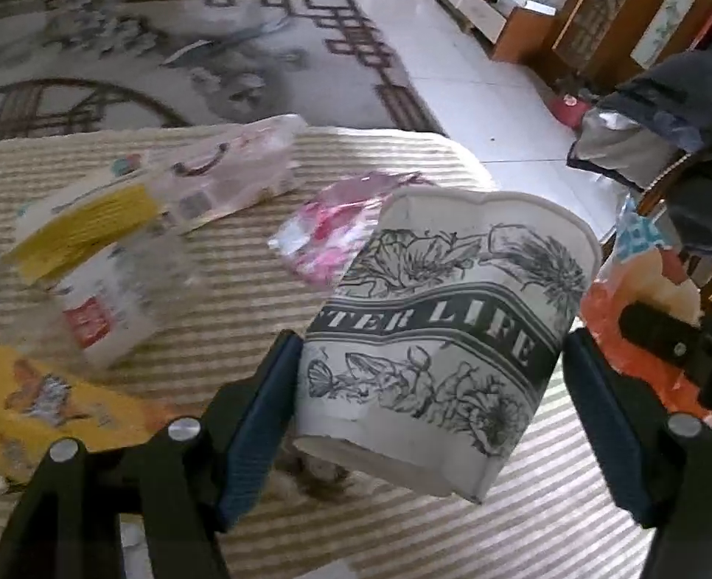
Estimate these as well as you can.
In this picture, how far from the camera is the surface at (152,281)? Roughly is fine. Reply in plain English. Relative to the camera, the surface at (152,281) sits at a depth of 23 cm.
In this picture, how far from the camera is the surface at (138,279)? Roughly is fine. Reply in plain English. Relative to the camera, the surface at (138,279) sits at a depth of 23 cm.
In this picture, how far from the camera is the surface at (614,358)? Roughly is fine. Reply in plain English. Relative to the camera, the surface at (614,358) sits at a depth of 19 cm.
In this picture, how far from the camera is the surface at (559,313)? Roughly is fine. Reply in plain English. Relative to the camera, the surface at (559,313) sits at a depth of 11 cm.
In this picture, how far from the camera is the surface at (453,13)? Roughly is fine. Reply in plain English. Relative to the camera, the surface at (453,13) sits at a depth of 254 cm.
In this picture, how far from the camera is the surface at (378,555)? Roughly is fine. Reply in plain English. Relative to the camera, the surface at (378,555) sits at a depth of 23 cm.
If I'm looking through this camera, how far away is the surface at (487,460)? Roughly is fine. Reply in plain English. The surface at (487,460) has a depth from the camera of 9 cm.
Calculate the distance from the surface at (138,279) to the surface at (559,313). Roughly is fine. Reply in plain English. The distance of the surface at (138,279) from the surface at (559,313) is about 21 cm.
